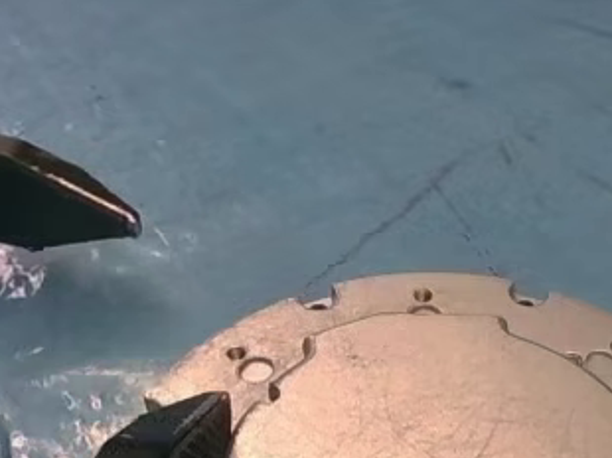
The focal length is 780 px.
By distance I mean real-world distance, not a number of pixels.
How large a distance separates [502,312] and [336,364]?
29 mm

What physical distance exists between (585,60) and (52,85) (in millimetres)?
182

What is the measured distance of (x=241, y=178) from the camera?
0.227 metres

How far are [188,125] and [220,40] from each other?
60 mm

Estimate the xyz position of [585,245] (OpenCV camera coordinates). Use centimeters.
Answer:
(7.0, 0.4, 19.2)

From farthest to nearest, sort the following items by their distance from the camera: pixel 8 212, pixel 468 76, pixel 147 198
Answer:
pixel 468 76
pixel 147 198
pixel 8 212

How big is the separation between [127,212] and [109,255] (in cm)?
3.4

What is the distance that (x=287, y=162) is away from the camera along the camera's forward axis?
233 mm

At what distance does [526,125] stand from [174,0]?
0.531ft

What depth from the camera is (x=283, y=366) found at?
0.113 meters

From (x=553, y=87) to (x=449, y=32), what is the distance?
0.053 metres

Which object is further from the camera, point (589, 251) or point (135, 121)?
point (135, 121)

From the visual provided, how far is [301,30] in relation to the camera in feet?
0.986

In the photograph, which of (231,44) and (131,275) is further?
(231,44)

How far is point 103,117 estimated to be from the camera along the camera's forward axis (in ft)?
0.851

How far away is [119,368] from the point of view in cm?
16.7

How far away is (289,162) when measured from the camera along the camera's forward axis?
0.763ft

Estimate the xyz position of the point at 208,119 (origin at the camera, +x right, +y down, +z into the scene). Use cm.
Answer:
(-3.1, -3.4, 25.5)

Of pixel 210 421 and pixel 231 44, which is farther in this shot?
pixel 231 44

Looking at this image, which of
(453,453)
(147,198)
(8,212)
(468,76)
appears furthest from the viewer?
(468,76)

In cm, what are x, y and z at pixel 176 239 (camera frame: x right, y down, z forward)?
(-3.3, 0.3, 20.5)

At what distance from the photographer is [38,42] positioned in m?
0.304

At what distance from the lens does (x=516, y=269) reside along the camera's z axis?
7.38 inches
